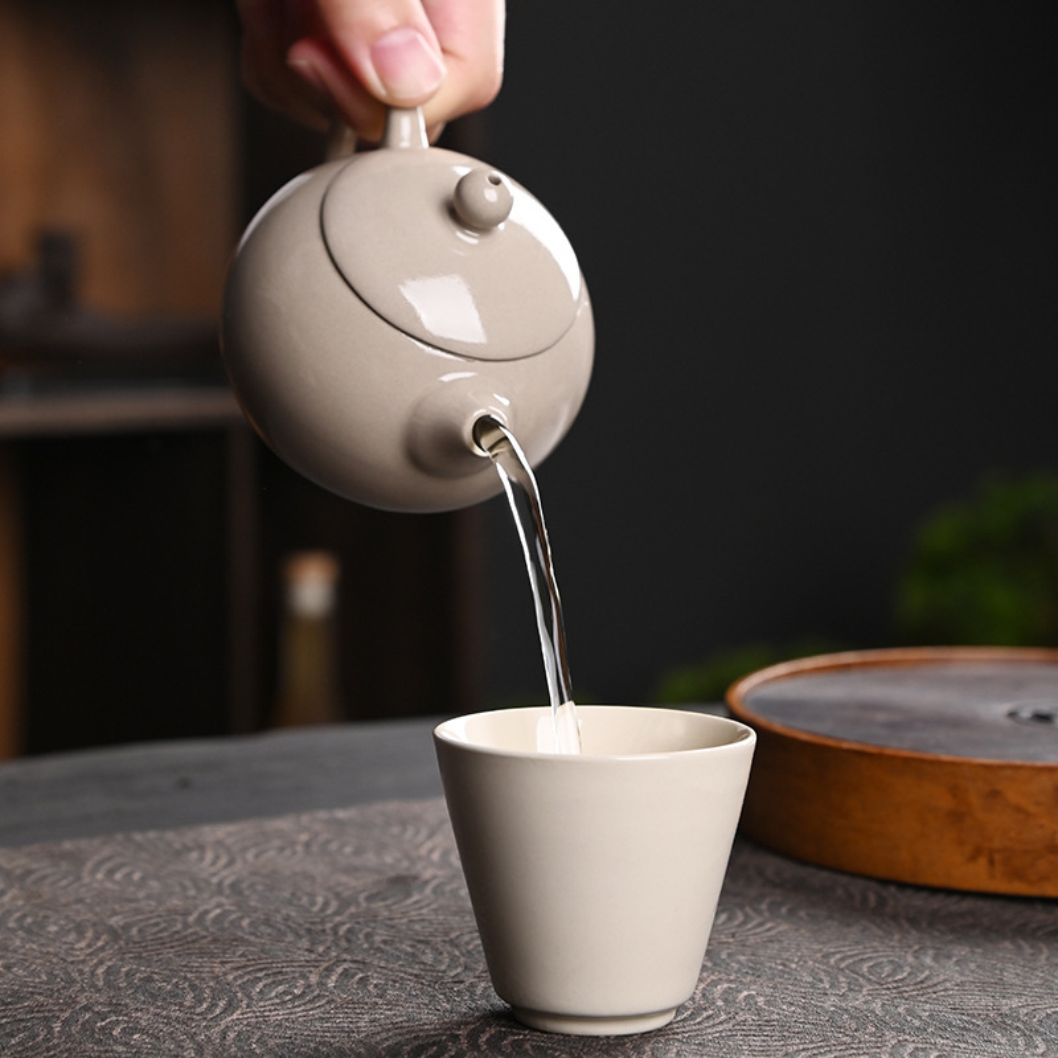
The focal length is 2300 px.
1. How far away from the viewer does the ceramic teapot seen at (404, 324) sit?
The ceramic teapot seen at (404, 324) lies at roughly 464 mm from the camera.
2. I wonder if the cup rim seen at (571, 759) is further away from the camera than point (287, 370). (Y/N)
N
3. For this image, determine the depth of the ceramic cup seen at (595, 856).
The distance from the camera to the ceramic cup seen at (595, 856) is 420 mm.
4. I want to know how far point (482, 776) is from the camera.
From the viewpoint of this photo, point (482, 776) is 422 mm away.
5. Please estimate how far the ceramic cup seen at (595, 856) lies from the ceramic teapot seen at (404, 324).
The Euclidean distance from the ceramic cup seen at (595, 856) to the ceramic teapot seen at (404, 324) measures 116 mm.
